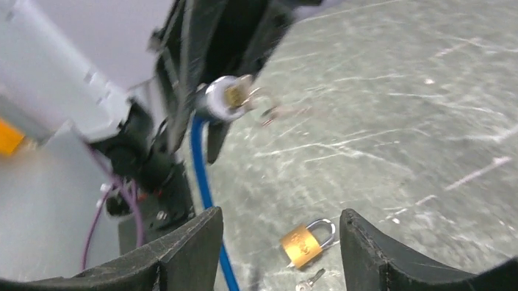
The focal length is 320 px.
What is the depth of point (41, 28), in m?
0.322
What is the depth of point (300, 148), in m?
0.516
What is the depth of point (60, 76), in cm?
34.6
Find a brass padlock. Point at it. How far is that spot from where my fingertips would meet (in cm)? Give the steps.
Where the fingertips would meet: pixel (282, 215), depth ≈ 14.9 cm
Brass padlock: pixel (303, 248), depth ≈ 40.7 cm
Forward = object depth − fingertip depth = 40.7 − 14.9 = 25.8 cm
Right of the fingertips ≈ 1.7 cm
Down from the fingertips ≈ 7.5 cm
Straight-line distance = √(forward² + right² + down²) = √(25.8² + 1.7² + 7.5²) = 26.9 cm
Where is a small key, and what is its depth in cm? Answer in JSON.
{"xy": [305, 286], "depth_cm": 39.4}
